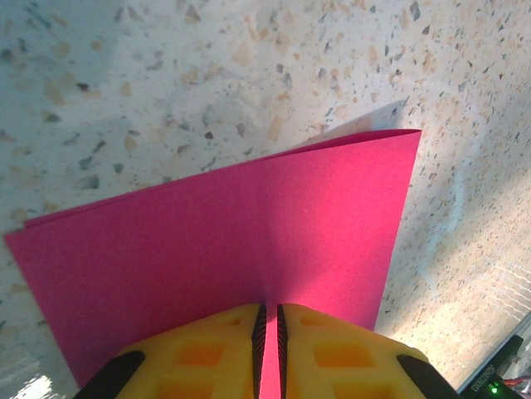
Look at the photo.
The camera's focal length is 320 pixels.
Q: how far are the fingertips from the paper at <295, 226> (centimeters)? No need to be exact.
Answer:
It's 3cm.
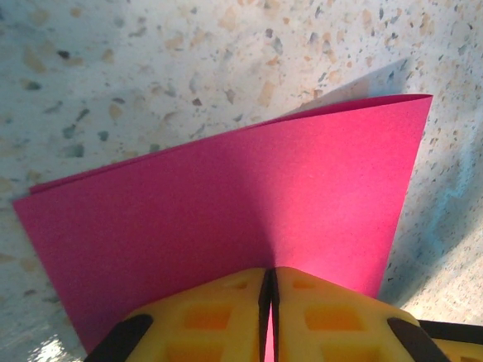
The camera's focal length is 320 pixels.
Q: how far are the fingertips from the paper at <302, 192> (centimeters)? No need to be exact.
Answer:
It's 3cm.
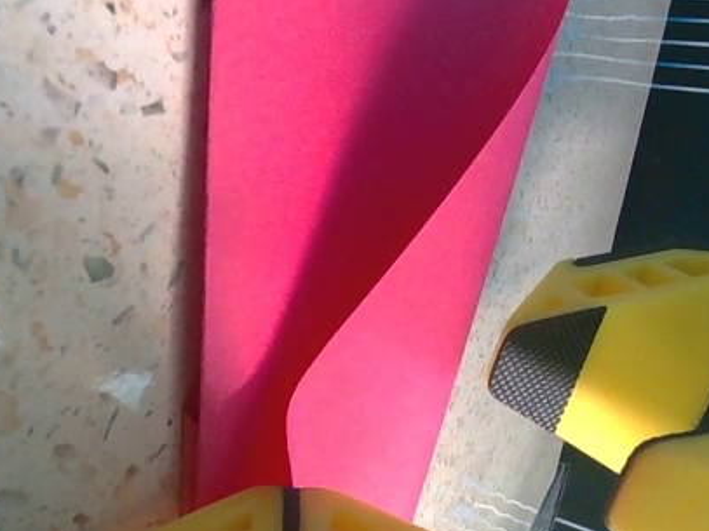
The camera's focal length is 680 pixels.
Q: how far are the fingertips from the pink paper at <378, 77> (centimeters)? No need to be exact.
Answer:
It's 7cm.
